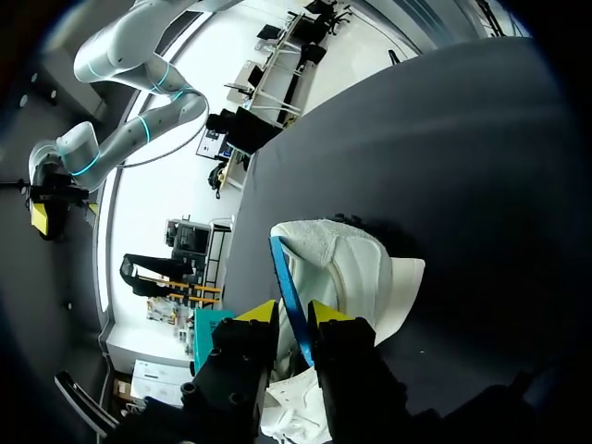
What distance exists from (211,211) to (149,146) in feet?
4.97

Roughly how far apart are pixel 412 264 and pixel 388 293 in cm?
3.0

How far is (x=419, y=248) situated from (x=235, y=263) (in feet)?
2.22

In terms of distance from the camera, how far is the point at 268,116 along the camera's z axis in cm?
295.1

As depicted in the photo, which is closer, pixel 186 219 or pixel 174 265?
pixel 174 265

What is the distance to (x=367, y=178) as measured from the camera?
218 mm

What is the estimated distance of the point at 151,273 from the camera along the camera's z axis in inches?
81.34

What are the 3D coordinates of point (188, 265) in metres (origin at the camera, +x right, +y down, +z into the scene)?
(-1.278, 0.472, 2.075)

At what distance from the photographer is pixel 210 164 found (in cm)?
271.3

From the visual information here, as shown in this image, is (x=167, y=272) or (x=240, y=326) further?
(x=167, y=272)

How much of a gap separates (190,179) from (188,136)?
2.312ft

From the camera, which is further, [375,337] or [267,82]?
[267,82]

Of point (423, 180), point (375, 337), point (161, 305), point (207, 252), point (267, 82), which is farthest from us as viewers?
point (267, 82)

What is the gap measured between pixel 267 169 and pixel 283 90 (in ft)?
11.09

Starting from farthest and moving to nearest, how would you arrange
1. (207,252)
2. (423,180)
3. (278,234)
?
(207,252) → (423,180) → (278,234)

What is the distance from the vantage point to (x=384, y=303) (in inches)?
4.94

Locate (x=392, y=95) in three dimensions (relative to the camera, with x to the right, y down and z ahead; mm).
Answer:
(130, -173, 191)

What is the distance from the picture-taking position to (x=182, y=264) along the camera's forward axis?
6.583 ft

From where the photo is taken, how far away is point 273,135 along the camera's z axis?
81.22 inches

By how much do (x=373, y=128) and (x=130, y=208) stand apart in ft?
10.81

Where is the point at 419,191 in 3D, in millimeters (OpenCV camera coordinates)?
(117, -33, 154)

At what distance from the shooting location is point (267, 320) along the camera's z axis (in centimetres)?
8.8

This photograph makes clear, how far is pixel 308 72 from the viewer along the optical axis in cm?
277.4
